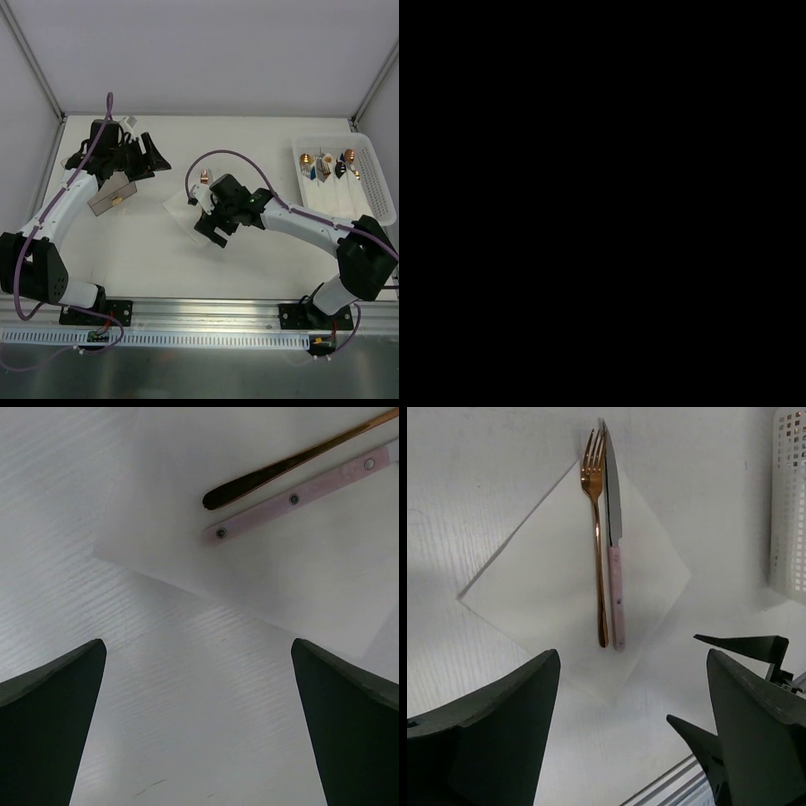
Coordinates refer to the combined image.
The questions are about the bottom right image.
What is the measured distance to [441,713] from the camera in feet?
0.278

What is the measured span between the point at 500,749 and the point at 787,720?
0.228 feet

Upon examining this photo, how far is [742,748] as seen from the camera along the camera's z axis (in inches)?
3.90

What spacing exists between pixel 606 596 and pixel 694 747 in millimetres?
175

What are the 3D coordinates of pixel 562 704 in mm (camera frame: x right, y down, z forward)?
(-45, 101, 366)

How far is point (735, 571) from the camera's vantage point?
50.8cm

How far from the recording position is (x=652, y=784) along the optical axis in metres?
0.478

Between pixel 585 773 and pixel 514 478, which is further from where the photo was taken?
pixel 585 773

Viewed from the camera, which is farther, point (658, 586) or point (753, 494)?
point (753, 494)

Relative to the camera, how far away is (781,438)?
48.5 centimetres

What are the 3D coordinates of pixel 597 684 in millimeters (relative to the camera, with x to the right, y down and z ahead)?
(-9, 86, 388)

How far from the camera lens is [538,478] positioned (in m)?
0.313

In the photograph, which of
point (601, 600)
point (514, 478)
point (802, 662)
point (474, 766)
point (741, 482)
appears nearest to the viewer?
point (474, 766)

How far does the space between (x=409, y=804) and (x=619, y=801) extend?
44.3 cm

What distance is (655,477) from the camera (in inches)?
15.34

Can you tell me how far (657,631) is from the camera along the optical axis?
0.431 meters

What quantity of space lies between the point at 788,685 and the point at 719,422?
0.333 m
